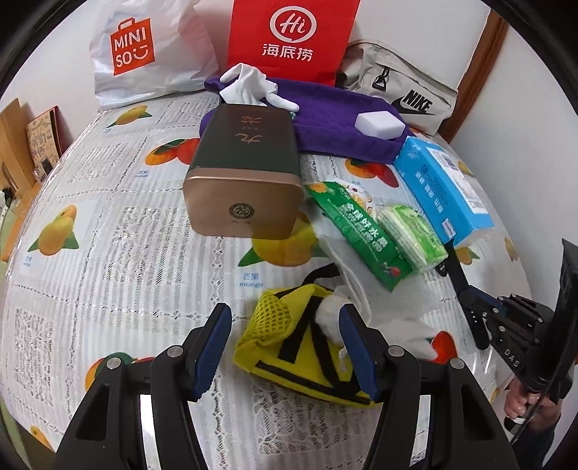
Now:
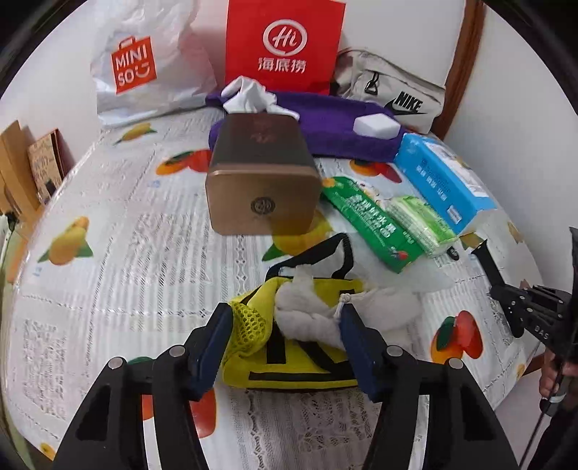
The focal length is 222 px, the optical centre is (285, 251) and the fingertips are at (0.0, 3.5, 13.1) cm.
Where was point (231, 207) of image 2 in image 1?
[208, 210]
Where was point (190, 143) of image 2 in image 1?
[182, 130]
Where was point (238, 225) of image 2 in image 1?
[217, 227]
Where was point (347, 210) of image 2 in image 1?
[340, 219]
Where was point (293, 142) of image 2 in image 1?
[280, 144]
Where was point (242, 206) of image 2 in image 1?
[220, 210]
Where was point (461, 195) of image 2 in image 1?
[459, 210]
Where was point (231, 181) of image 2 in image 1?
[208, 186]
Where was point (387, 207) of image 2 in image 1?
[378, 215]
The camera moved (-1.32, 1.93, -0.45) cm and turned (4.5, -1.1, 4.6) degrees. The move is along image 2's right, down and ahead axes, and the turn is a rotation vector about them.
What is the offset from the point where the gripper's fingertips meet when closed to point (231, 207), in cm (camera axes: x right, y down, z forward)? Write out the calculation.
Match in image 1: (208, 210)
Lens distortion: small
Corrected for the turn = (208, 210) rotated by (-4.5, 1.1, -4.6) degrees = (211, 234)
Parallax in y = 234 − 207 = 27 px
Pixels from centre = 234 − 251 = -17 px
Depth = (focal length × move down − pixels from centre × move ahead) ÷ parallax = (222 × 1.93 − (-17) × (-0.45)) ÷ 27 = (428.46 − 7.65) ÷ 27 = 420.81 ÷ 27 = 15.6 cm
Right of the camera ≈ -3.9 cm
Down from the camera ≈ -3.2 cm
Offset = (right, down, depth) − fingertips = (-3.9, -3.2, 15.6) − (0.0, 3.5, 13.1) = (-3.9, -6.7, 2.5) cm
Would closing now pinch that exact spot? no
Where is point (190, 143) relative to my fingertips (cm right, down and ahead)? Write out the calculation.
Match in image 1: (182, 130)
Lens distortion: too large to triangulate
Estimated depth ≈ 26.2 cm
Right of the camera ≈ -13.2 cm
Down from the camera ≈ -15.0 cm
Offset = (right, down, depth) − fingertips = (-13.2, -15.0, 26.2) − (0.0, 3.5, 13.1) = (-13.2, -18.5, 13.1) cm
Would closing now pinch that exact spot? no
